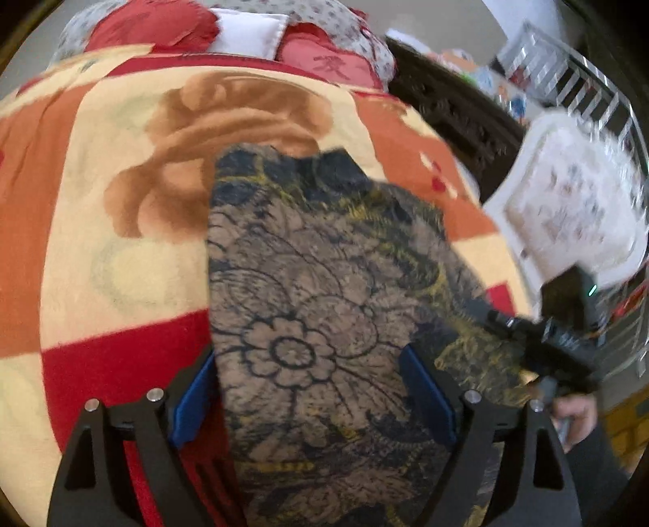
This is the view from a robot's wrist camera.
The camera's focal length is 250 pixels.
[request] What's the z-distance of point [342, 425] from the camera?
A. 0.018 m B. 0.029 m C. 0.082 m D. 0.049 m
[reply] C
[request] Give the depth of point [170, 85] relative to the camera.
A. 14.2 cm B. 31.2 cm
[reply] A
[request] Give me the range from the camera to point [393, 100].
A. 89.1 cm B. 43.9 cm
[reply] B
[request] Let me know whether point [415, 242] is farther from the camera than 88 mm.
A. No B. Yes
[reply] B
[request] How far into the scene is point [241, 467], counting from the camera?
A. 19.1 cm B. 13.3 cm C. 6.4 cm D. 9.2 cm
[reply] C
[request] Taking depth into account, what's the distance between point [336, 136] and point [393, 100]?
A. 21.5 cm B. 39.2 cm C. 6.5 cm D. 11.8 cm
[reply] B
